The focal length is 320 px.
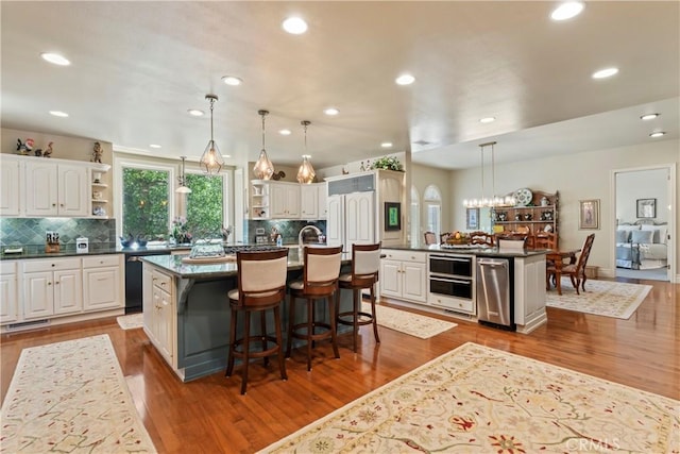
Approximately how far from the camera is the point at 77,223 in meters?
4.98

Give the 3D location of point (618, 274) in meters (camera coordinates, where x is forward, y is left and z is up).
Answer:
(7.72, -6.66, -1.14)

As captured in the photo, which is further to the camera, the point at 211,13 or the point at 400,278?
the point at 400,278

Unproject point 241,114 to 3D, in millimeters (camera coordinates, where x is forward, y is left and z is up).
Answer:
(3945, 1200, 1375)

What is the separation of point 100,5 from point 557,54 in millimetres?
3252

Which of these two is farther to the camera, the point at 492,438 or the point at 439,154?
the point at 439,154

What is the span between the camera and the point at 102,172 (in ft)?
16.7

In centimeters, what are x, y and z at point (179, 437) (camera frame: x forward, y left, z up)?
(199, 99, -130)

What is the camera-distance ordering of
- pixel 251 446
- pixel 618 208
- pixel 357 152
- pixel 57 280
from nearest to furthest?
pixel 251 446, pixel 57 280, pixel 357 152, pixel 618 208

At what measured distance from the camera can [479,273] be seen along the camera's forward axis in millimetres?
4156

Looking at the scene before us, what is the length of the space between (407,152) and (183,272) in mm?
4701

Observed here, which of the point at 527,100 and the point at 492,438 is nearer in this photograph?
the point at 492,438

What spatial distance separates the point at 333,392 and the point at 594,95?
3973 mm

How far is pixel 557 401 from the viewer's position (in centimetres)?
232

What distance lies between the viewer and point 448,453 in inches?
71.3

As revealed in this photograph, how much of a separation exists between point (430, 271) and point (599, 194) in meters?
5.56

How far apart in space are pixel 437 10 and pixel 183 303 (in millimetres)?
2858

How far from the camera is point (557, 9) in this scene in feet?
6.66

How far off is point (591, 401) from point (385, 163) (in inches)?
175

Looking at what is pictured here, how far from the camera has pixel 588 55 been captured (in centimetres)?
260

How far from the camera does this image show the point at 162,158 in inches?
247

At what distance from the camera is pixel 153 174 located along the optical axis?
6234mm

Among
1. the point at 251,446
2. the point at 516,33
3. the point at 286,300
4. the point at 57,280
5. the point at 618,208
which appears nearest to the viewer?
the point at 251,446
